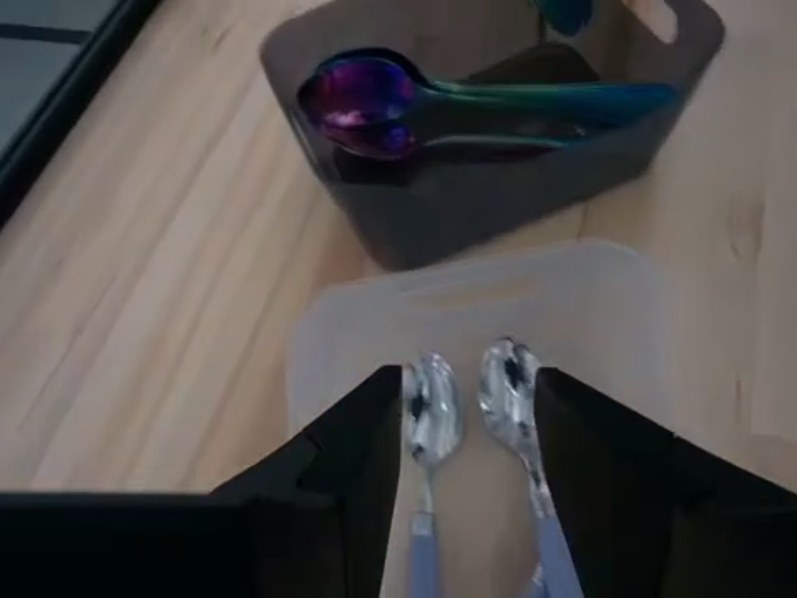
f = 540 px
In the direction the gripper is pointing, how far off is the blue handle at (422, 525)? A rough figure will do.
9cm

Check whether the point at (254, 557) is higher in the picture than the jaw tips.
No

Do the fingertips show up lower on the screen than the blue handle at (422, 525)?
No

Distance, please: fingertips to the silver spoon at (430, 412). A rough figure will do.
14cm

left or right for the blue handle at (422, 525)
Left

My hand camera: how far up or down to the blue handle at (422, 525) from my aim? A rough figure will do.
11cm down

